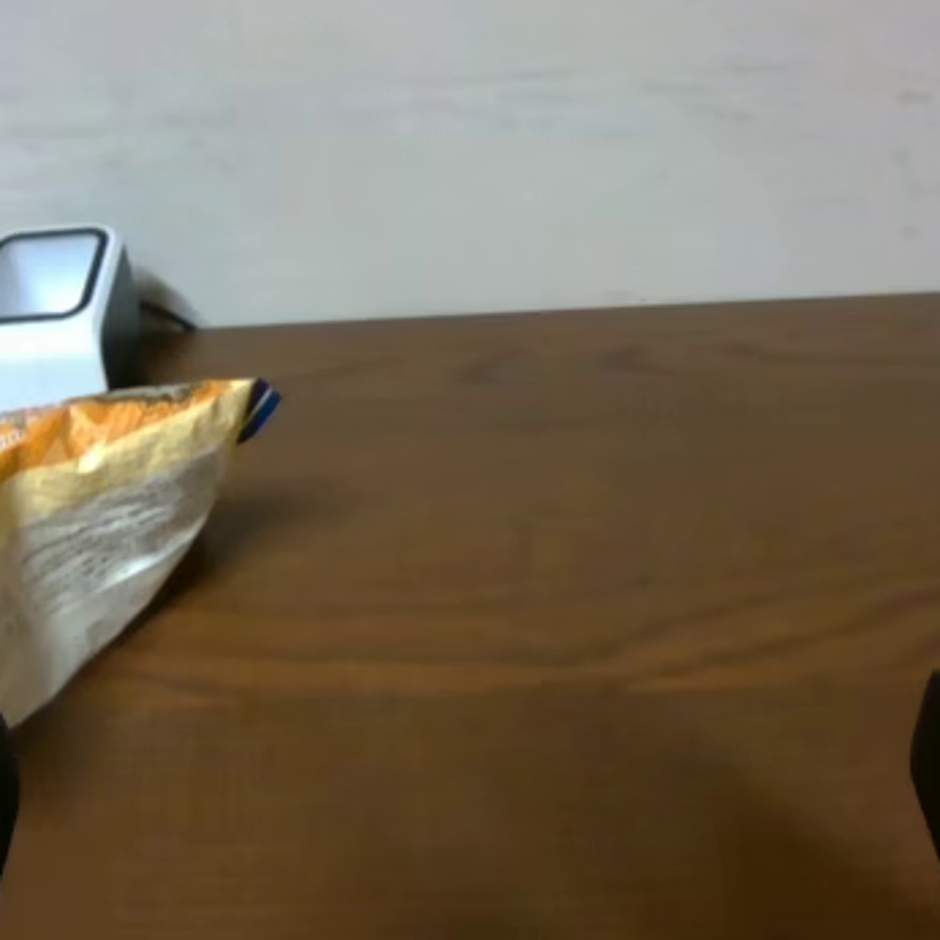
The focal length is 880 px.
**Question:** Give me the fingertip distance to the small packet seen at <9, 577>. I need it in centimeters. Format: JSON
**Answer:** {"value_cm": 25.1}

